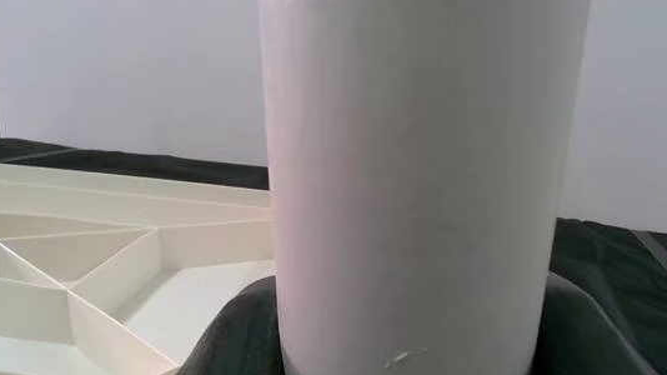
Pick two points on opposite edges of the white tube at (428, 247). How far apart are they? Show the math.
Physical size ≈ 3.4 cm
Endpoints: (276, 247), (550, 247)
Size in pixels = 550 - 276 = 274 px
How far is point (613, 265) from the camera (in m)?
0.503
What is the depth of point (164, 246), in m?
0.379
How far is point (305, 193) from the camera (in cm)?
5.8
